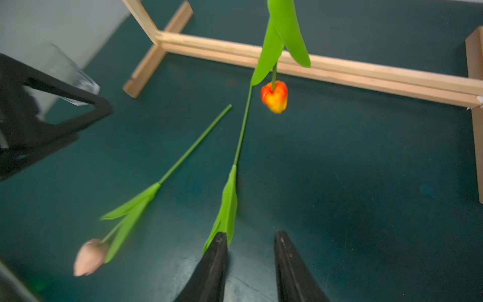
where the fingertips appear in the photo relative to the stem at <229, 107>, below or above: below
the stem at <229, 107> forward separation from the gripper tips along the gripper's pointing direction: 27 cm
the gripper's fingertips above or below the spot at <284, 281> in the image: above
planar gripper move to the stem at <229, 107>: left 4 cm, up 0 cm
